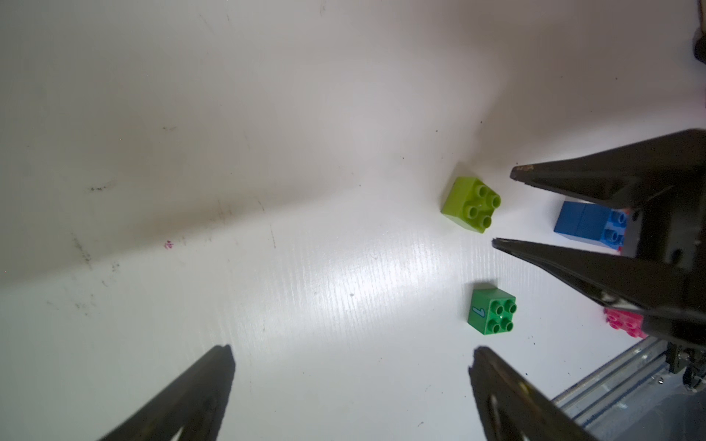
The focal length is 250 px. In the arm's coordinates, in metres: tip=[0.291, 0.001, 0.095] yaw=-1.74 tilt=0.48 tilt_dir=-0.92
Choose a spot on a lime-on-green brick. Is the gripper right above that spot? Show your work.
Lime-on-green brick: pixel (471, 203)
Where the gripper would land: (311, 280)
Error right in the image: about 0.120 m
Error up in the image: about 0.050 m
Image right, in the arm's axes = (cos(yaw), sin(yaw)) = (cos(-1.74), sin(-1.74)) = (-0.168, -0.986)
Image up, in the arm's axes = (-sin(yaw), cos(yaw)) = (0.986, -0.168)
Move = error right * image right + error up * image up = 0.120 * (-0.168, -0.986) + 0.050 * (0.986, -0.168) = (0.029, -0.127) m
Goal = tip + move = (0.291, 0.001) + (0.029, -0.127) = (0.320, -0.126) m
Distance to move = sqrt(0.029^2 + (-0.127)^2) = 0.130 m
Lined up (within 0.02 m)? 0.130 >= 0.02, so no
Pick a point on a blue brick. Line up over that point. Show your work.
Blue brick: pixel (594, 224)
Where the gripper would land: (311, 280)
Error right in the image: about 0.255 m
Error up in the image: about 0.029 m
Image right, in the arm's axes = (cos(yaw), sin(yaw)) = (cos(-1.74), sin(-1.74)) = (-0.168, -0.986)
Image up, in the arm's axes = (-sin(yaw), cos(yaw)) = (0.986, -0.168)
Move = error right * image right + error up * image up = 0.255 * (-0.168, -0.986) + 0.029 * (0.986, -0.168) = (-0.014, -0.256) m
Goal = tip + move = (0.291, 0.001) + (-0.014, -0.256) = (0.277, -0.255) m
Distance to move = sqrt((-0.014)^2 + (-0.256)^2) = 0.256 m
Already lined up (within 0.02 m)? 0.256 >= 0.02, so no
